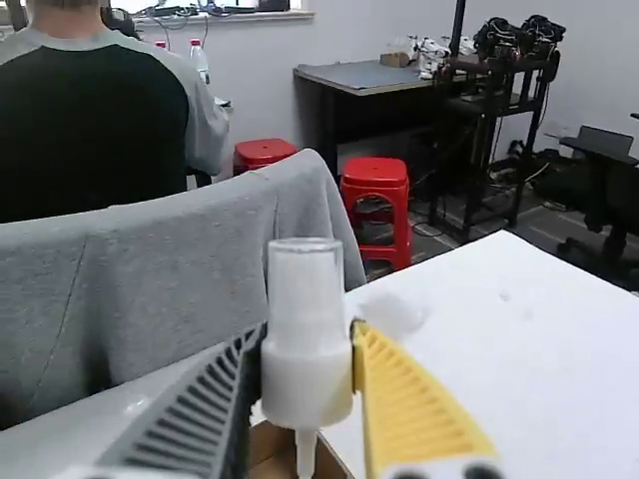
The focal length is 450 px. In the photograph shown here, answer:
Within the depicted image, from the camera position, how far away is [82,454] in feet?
1.386

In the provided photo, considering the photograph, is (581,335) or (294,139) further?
(294,139)

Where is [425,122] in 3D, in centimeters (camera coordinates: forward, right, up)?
(241.2, 56.3, 63.3)

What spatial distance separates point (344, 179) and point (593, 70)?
53.39 inches

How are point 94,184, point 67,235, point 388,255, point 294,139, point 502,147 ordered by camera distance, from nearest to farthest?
point 67,235, point 94,184, point 388,255, point 294,139, point 502,147

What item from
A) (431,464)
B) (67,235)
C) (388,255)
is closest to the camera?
(431,464)

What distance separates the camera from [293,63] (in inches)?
81.73

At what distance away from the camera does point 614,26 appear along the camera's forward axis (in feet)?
6.482

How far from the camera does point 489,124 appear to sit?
6.191 ft

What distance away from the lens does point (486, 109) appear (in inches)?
71.48

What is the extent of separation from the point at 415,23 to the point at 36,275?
7.651 feet

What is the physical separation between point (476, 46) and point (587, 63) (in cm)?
72.6

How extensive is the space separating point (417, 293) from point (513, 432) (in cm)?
22.4

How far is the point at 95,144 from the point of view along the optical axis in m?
0.655

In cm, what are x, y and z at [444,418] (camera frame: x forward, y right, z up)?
(8.8, 2.4, -3.5)

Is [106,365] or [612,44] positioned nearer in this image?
[106,365]

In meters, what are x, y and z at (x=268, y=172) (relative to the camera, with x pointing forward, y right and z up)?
(0.512, -0.060, 0.078)

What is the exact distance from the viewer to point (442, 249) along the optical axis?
6.370 feet

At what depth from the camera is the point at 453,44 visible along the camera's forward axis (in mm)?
1921

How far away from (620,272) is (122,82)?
1884 mm

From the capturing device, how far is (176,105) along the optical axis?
725mm

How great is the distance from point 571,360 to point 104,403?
51.1 centimetres

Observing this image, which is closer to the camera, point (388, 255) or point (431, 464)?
point (431, 464)
